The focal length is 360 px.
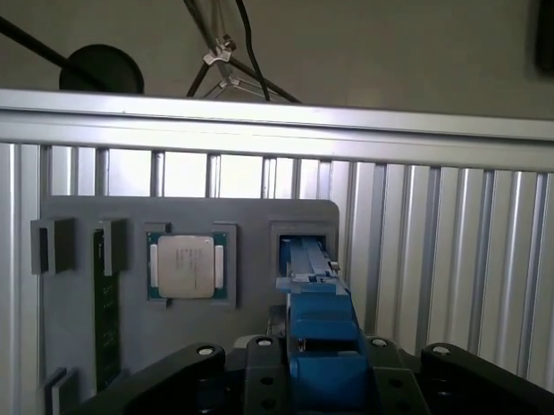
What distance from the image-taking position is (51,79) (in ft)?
3.295

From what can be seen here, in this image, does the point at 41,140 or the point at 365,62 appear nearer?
the point at 41,140

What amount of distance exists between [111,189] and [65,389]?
136 mm

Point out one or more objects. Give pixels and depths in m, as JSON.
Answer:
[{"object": "disk", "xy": [320, 344], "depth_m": 0.110}, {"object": "memory stick", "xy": [106, 304], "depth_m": 0.234}, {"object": "square silver chip", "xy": [187, 265], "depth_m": 0.234}, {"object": "fixture plate", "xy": [244, 224], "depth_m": 0.248}]

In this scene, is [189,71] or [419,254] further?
[189,71]

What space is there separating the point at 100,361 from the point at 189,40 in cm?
98.3

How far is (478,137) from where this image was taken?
0.851 ft

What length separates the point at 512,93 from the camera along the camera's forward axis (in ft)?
3.529

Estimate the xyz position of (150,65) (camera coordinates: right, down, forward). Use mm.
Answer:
(-361, -405, 1010)

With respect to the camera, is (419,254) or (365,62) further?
(365,62)

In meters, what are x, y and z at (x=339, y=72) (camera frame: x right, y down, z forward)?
(0.185, -0.403, 1.055)

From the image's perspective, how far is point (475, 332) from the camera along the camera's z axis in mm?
261

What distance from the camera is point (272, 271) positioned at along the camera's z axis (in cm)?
24.2

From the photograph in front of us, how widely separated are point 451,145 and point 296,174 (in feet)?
0.384

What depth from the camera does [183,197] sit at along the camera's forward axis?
247 millimetres

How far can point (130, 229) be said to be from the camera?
24.3 cm

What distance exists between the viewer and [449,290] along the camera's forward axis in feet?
0.852

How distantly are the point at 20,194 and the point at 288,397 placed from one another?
0.254 m
